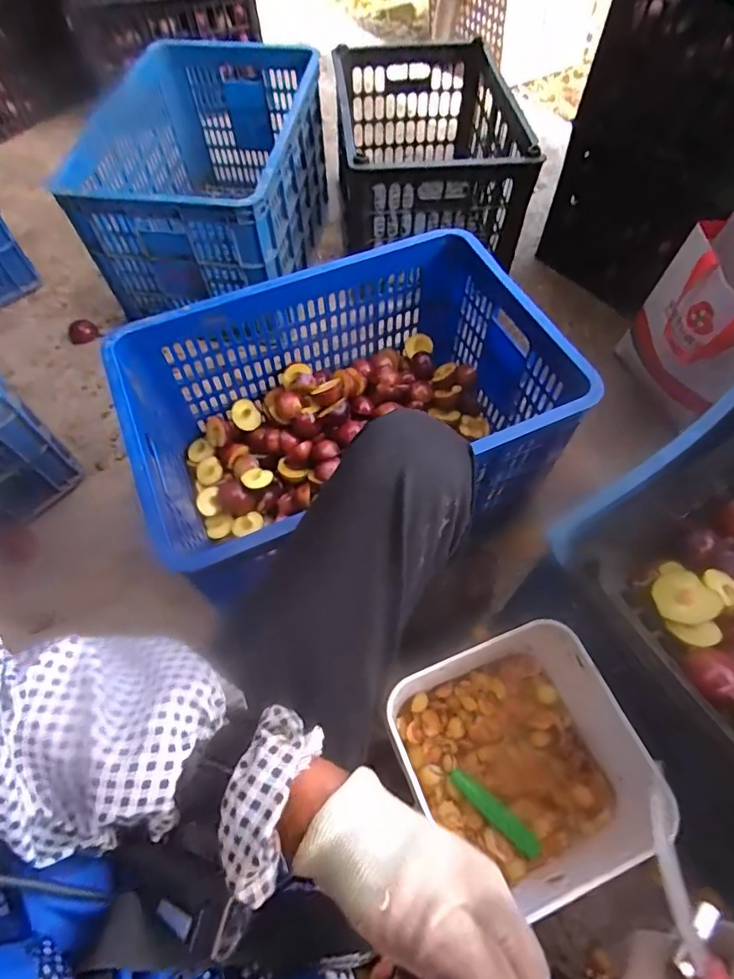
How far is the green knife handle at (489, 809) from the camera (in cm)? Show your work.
Endpoints: (452, 769), (540, 856)
True size ≈ 13.2 cm
Size in pixels = √((540 - 452)² + (856 - 769)²) = 124 px
Focal length ≈ 510 px
Distance = focal length × true size / size in pixels = 510 × 13.2 / 124 = 54.3 cm
